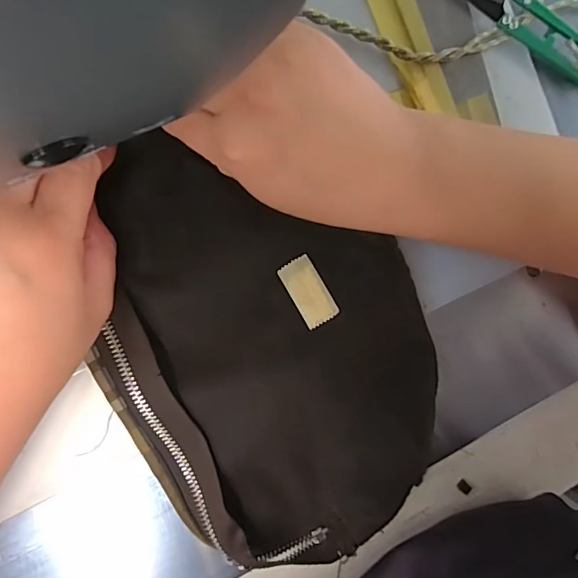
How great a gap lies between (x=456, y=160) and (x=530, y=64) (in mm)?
117

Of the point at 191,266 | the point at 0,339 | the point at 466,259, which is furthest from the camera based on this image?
the point at 466,259

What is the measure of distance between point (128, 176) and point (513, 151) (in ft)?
0.585

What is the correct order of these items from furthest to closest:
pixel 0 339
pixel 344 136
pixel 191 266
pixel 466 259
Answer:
pixel 466 259 → pixel 191 266 → pixel 344 136 → pixel 0 339

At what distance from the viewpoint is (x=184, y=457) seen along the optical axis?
243 millimetres

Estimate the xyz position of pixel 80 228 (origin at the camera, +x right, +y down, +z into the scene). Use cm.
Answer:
(-8.1, -2.4, 18.3)

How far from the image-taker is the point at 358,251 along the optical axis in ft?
0.809

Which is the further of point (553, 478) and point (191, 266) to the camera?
point (553, 478)

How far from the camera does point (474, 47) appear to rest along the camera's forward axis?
10.08 inches

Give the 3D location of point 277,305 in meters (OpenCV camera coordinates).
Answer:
(-0.006, 0.009, 0.243)

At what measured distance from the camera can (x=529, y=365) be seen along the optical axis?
1.130 feet

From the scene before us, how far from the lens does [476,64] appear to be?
0.262 m

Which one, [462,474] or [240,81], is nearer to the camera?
[240,81]

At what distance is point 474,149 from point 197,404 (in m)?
0.177

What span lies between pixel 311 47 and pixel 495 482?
0.271 m

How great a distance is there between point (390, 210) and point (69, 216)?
0.133 metres

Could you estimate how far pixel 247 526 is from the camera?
0.819 feet

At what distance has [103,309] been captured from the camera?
209 millimetres

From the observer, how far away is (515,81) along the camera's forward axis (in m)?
0.267

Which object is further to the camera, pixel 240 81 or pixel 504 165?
pixel 504 165

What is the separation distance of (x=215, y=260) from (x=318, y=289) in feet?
0.182

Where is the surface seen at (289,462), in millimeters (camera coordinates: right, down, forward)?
(0, 94, 258)

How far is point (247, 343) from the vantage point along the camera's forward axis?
0.238m
